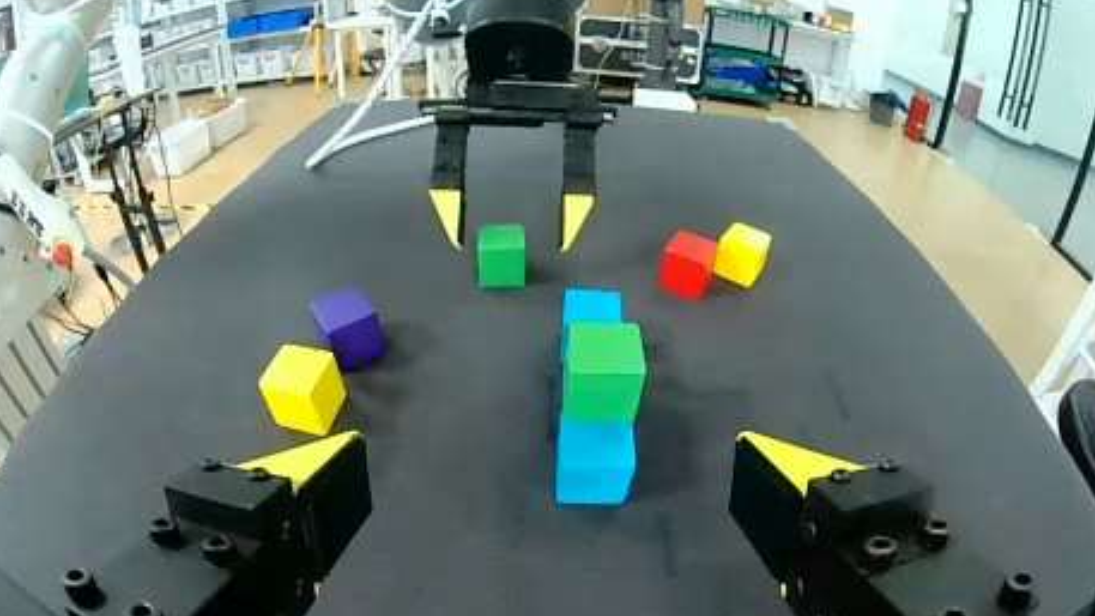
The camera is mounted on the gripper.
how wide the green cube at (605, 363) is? Somewhere near 3.1 centimetres.
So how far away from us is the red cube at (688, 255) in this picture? The depth is 32.3 centimetres.
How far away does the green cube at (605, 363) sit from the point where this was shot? Somewhere near 19.0 centimetres.
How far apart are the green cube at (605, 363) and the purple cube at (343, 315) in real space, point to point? approx 14.4 centimetres
